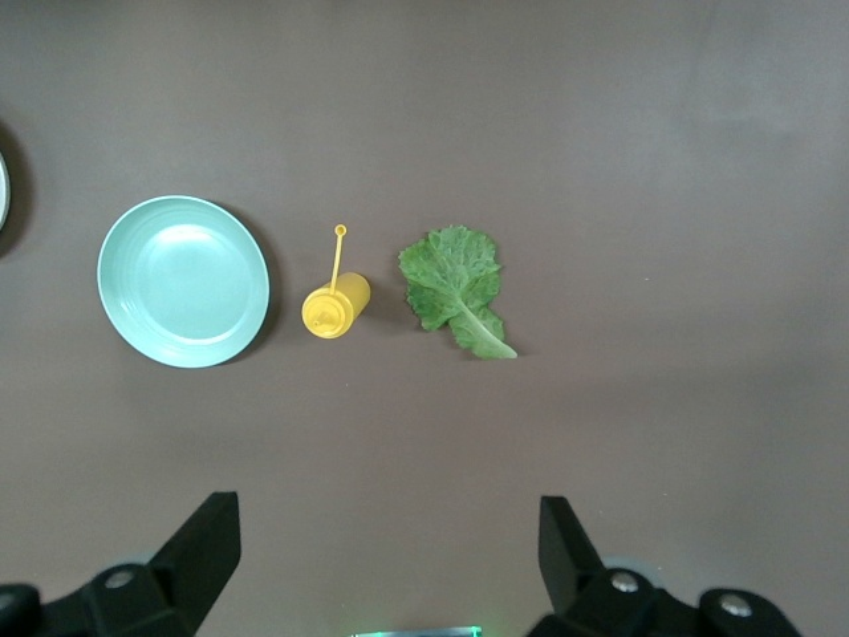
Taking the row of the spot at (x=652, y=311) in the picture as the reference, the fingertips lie below it.
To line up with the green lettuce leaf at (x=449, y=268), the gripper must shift right.
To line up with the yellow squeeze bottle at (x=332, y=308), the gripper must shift left.
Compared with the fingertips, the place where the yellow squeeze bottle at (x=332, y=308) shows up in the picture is higher.
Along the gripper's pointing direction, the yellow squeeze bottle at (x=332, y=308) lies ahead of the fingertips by 305 mm.
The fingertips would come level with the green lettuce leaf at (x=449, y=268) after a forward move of 436 mm.
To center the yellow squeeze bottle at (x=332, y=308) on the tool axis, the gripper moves 72 mm to the left and 36 mm up.
